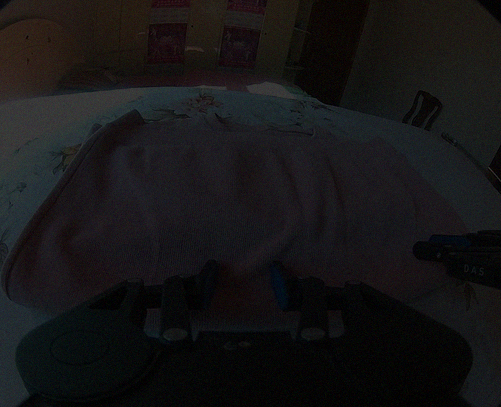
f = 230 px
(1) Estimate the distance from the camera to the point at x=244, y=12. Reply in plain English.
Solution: It's 1.73 m away.
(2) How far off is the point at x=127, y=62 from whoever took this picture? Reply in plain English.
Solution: Its depth is about 1.85 m.
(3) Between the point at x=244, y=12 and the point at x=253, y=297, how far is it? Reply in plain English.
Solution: They're about 2.63 m apart.
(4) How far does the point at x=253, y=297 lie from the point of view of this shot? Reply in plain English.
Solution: Estimated at 0.15 m.
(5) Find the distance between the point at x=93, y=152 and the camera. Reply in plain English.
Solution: Maybe 0.21 m.
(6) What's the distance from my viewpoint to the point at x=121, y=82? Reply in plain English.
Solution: Approximately 1.48 m.
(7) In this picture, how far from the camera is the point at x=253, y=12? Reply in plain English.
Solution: Somewhere near 1.74 m.
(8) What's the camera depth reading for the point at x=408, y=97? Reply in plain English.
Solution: Approximately 1.99 m.
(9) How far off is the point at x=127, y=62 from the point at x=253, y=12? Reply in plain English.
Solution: 1.42 m or so.
